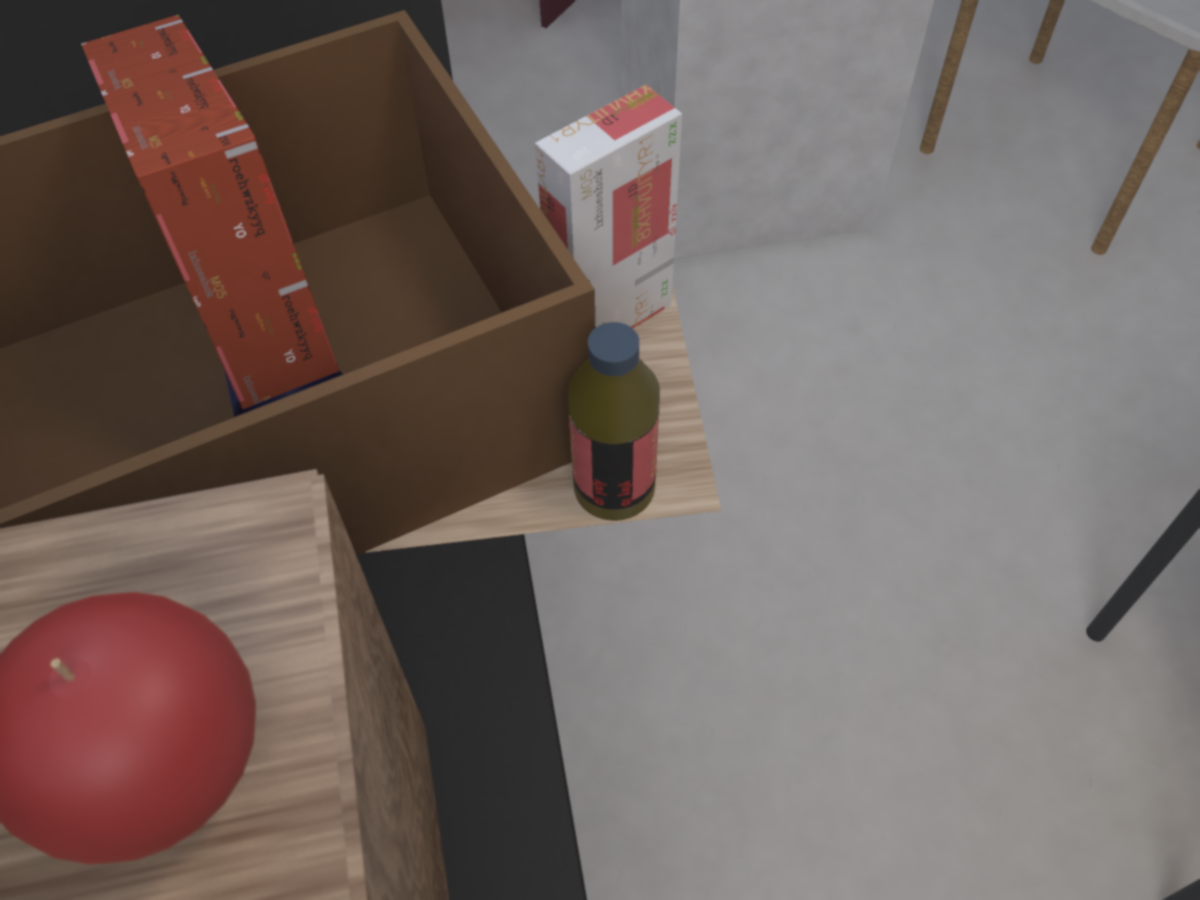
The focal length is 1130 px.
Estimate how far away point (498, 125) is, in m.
2.264
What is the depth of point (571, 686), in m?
1.606
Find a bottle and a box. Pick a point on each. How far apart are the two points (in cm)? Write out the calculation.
Bottle: pixel (614, 425), depth: about 67.9 cm
Box: pixel (617, 201), depth: about 74.2 cm
Difference across the image: about 14.8 cm
Depth difference = 74.2 - 67.9 = 6.3 cm
Total distance = sqrt(difference across the image^2 + depth difference^2) = sqrt(14.8^2 + 6.3^2) = 16.1 cm
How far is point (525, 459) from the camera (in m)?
0.767
